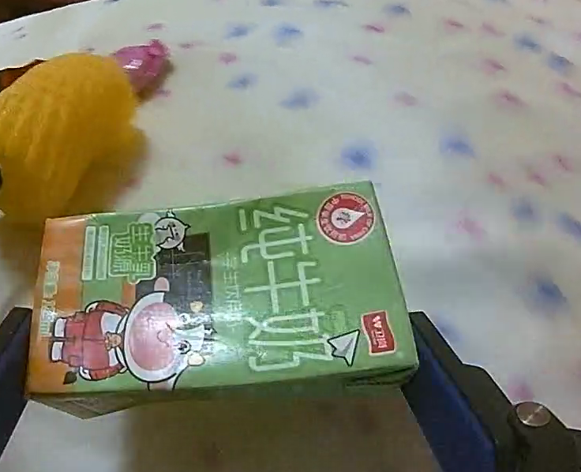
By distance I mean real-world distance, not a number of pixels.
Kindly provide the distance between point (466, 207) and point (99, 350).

118 mm.

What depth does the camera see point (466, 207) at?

153 mm.

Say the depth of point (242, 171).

184 mm.

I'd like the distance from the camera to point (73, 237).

108 mm.

